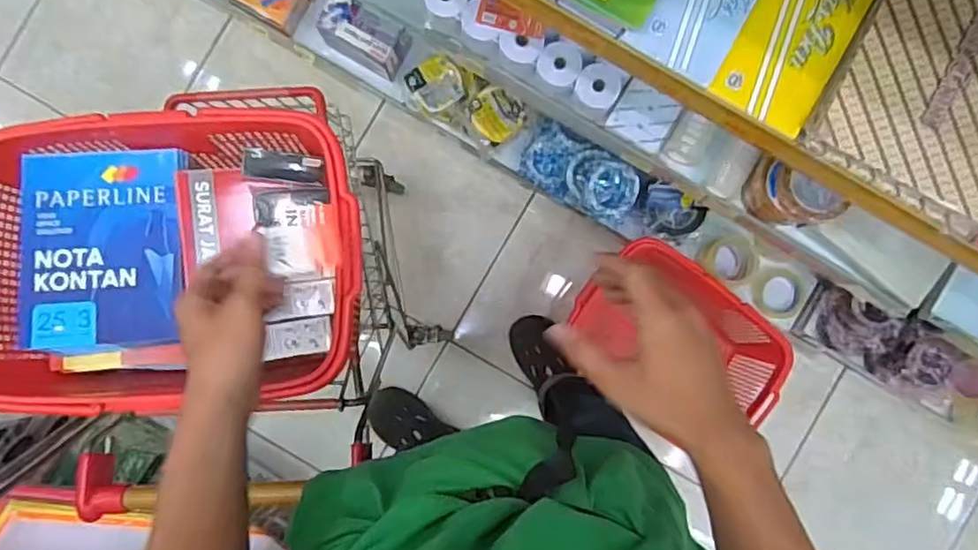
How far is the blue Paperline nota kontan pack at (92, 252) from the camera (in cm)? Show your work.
Edge pixels: (101, 151), (101, 352)
Actual size ≈ 21.3 cm
Apparent size = 352 − 151 = 201 px
Focal length ≈ 640 px
Distance = focal length × actual size ÷ apparent size = 640 × 21.3 ÷ 201 = 67.8 cm
